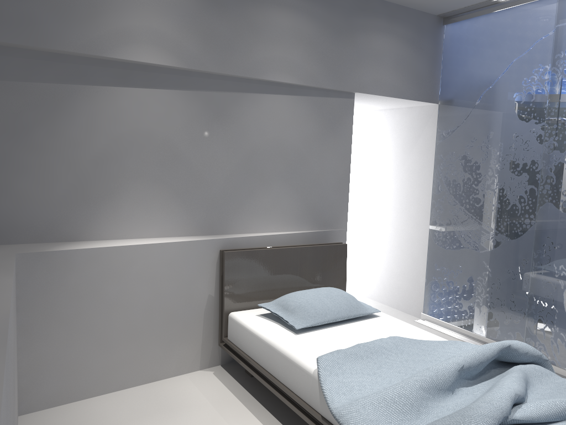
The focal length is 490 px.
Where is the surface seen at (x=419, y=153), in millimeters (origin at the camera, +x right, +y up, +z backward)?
(1285, 561, -4624)

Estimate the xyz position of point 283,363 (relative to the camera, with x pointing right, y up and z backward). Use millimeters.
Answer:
(1, -817, -2648)

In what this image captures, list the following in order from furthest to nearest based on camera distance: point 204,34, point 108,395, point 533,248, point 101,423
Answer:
point 533,248, point 204,34, point 108,395, point 101,423

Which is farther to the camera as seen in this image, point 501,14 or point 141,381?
point 501,14

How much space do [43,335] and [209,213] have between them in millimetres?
1261

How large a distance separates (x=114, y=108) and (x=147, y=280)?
42.5 inches

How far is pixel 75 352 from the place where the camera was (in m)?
2.82

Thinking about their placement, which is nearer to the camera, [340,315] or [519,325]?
[340,315]

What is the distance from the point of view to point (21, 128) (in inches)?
109

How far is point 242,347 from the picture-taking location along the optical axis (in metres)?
3.08

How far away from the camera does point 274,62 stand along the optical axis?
3.47 m

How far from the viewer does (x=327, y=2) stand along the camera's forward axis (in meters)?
3.65

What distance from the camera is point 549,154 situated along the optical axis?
11.5ft

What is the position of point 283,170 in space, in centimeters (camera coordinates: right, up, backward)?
(0, 32, -367)

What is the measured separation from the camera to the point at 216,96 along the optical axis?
333 centimetres

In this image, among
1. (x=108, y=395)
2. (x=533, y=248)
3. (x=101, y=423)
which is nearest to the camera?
(x=101, y=423)

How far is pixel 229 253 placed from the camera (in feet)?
10.7

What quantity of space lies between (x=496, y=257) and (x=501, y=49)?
5.37 feet

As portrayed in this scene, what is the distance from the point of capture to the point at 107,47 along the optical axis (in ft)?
9.38

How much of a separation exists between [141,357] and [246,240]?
3.36 feet

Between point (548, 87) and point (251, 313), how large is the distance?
2.65 metres

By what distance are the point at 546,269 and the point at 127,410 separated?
297 cm

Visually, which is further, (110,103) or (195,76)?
(195,76)
